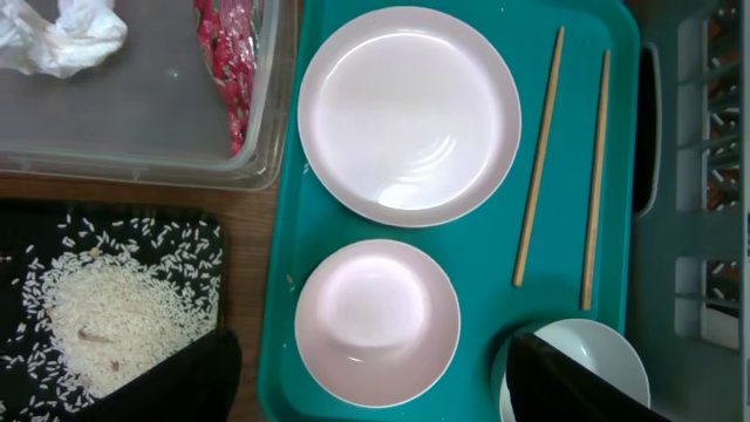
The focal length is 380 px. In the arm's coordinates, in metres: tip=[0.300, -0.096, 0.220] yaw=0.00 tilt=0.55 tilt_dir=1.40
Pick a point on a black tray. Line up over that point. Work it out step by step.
Black tray: pixel (70, 229)
Spot straight below the gripper: (346, 275)
Error right in the image: about -0.222 m
Error up in the image: about 0.034 m
Image right, in the arm's axes = (cos(yaw), sin(yaw)) = (cos(0.00), sin(0.00)) = (1.000, 0.000)
Image up, in the arm's axes = (-sin(yaw), cos(yaw)) = (0.000, 1.000)
Move = error right * image right + error up * image up = -0.222 * (1.000, 0.000) + 0.034 * (0.000, 1.000) = (-0.222, 0.034) m
Goal = tip + move = (0.300, -0.096) + (-0.222, 0.034) = (0.078, -0.062) m
Distance to move = sqrt((-0.222)^2 + 0.034^2) = 0.225 m
Lined up already (within 0.02 m)? 0.225 >= 0.02, so no
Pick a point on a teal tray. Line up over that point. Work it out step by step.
Teal tray: pixel (293, 235)
Spot straight below the gripper: (346, 275)
Error right in the image: about -0.045 m
Error up in the image: about 0.032 m
Image right, in the arm's axes = (cos(yaw), sin(yaw)) = (cos(0.00), sin(0.00)) = (1.000, 0.000)
Image up, in the arm's axes = (-sin(yaw), cos(yaw)) = (0.000, 1.000)
Move = error right * image right + error up * image up = -0.045 * (1.000, 0.000) + 0.032 * (0.000, 1.000) = (-0.045, 0.032) m
Goal = tip + move = (0.300, -0.096) + (-0.045, 0.032) = (0.255, -0.064) m
Distance to move = sqrt((-0.045)^2 + 0.032^2) = 0.055 m
Lined up already (within 0.02 m)? 0.055 >= 0.02, so no
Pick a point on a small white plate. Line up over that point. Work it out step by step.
Small white plate: pixel (375, 322)
Spot straight below the gripper: (346, 275)
Error right in the image: about 0.025 m
Error up in the image: about -0.040 m
Image right, in the arm's axes = (cos(yaw), sin(yaw)) = (cos(0.00), sin(0.00)) = (1.000, 0.000)
Image up, in the arm's axes = (-sin(yaw), cos(yaw)) = (0.000, 1.000)
Move = error right * image right + error up * image up = 0.025 * (1.000, 0.000) + (-0.040) * (0.000, 1.000) = (0.025, -0.040) m
Goal = tip + move = (0.300, -0.096) + (0.025, -0.040) = (0.325, -0.136) m
Distance to move = sqrt(0.025^2 + (-0.040)^2) = 0.047 m
Lined up already (within 0.02 m)? 0.047 >= 0.02, so no
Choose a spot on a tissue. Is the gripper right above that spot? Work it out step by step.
Tissue: pixel (65, 34)
Spot straight below the gripper: (346, 275)
Error right in the image: about -0.210 m
Error up in the image: about 0.176 m
Image right, in the arm's axes = (cos(yaw), sin(yaw)) = (cos(0.00), sin(0.00)) = (1.000, 0.000)
Image up, in the arm's axes = (-sin(yaw), cos(yaw)) = (0.000, 1.000)
Move = error right * image right + error up * image up = -0.210 * (1.000, 0.000) + 0.176 * (0.000, 1.000) = (-0.210, 0.176) m
Goal = tip + move = (0.300, -0.096) + (-0.210, 0.176) = (0.090, 0.080) m
Distance to move = sqrt((-0.210)^2 + 0.176^2) = 0.274 m
Lined up (within 0.02 m)? 0.274 >= 0.02, so no
